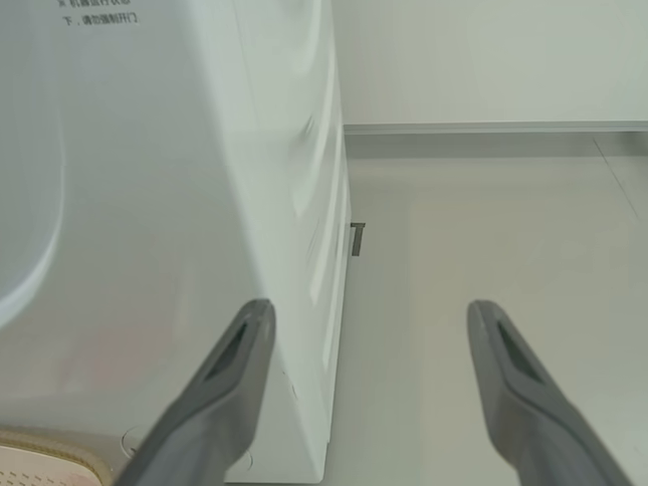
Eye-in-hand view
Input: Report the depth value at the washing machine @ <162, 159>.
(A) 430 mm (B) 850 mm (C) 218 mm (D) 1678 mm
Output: (C) 218 mm
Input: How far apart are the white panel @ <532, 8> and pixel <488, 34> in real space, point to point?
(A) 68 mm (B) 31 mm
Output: (A) 68 mm
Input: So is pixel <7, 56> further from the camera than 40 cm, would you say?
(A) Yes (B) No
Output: (B) No
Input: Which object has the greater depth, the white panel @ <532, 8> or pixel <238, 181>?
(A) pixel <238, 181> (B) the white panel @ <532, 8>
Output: (B) the white panel @ <532, 8>
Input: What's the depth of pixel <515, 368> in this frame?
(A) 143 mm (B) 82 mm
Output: (B) 82 mm
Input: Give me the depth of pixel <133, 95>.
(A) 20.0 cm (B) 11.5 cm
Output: (A) 20.0 cm
